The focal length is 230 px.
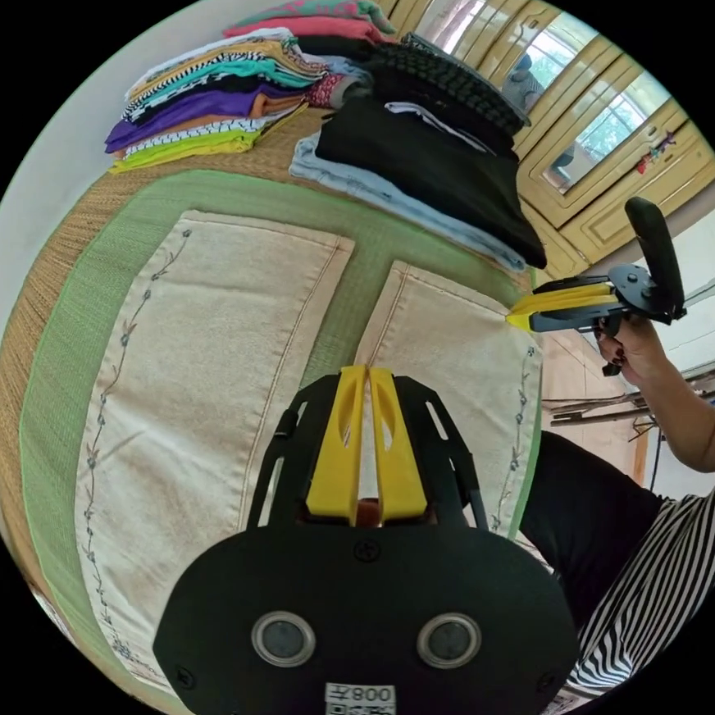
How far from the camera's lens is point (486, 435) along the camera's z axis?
0.172 metres

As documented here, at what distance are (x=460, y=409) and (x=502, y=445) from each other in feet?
0.194

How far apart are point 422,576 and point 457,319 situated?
200 mm

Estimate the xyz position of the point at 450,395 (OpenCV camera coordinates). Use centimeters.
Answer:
(7.5, 3.0, 17.7)

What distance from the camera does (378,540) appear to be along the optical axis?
46 mm

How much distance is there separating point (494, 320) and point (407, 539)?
0.219 metres

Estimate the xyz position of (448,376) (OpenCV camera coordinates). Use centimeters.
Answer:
(7.5, 1.5, 18.1)

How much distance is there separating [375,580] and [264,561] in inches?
1.08

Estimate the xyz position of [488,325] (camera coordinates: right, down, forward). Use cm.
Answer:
(12.6, -3.3, 20.2)

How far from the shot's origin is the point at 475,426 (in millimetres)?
172

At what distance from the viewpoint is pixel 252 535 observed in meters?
0.046

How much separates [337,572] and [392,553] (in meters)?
0.014

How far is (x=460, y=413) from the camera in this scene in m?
0.174

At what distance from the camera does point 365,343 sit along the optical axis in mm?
181

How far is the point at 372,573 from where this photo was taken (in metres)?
0.038

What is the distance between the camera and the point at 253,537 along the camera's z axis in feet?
0.150

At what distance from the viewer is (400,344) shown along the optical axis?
185mm
